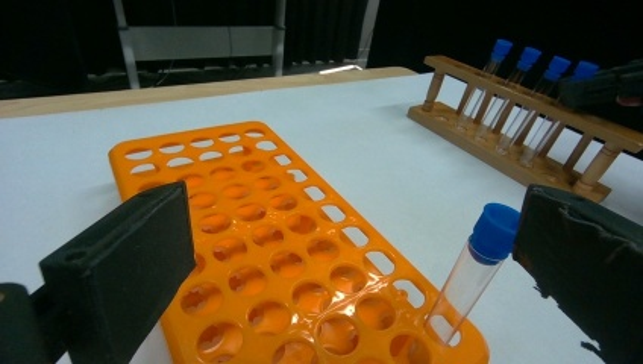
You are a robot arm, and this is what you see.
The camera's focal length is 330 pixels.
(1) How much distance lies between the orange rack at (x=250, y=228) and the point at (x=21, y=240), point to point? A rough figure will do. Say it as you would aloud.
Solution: Sixteen centimetres.
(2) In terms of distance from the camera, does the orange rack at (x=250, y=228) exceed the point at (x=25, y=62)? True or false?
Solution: False.
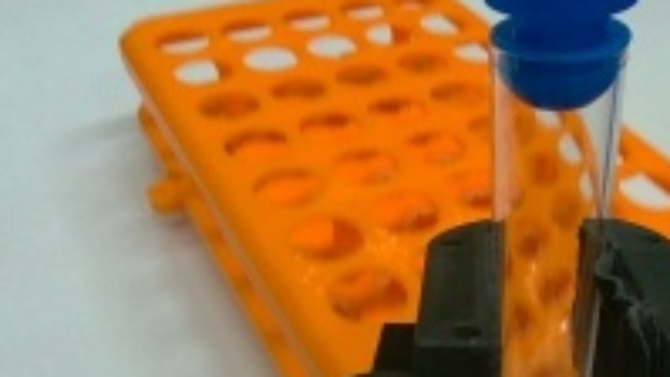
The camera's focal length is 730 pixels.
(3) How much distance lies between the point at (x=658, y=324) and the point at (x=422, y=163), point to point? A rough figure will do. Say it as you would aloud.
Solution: Fourteen centimetres.
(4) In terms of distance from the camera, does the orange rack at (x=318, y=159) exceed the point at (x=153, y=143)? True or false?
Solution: False.
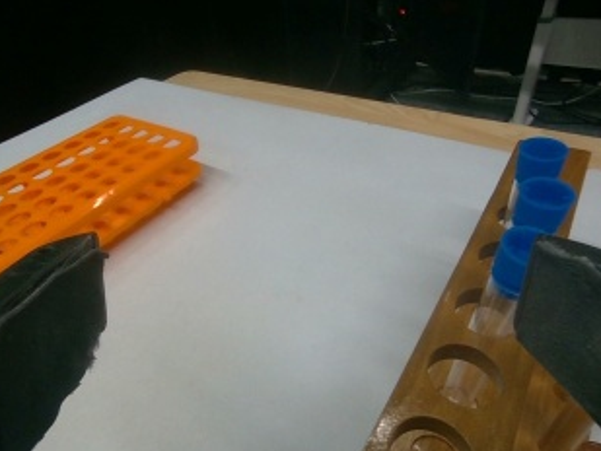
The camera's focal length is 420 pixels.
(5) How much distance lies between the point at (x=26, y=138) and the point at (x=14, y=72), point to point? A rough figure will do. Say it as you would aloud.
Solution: Sixty-seven centimetres.
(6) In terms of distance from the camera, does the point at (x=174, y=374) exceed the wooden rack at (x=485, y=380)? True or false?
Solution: True.
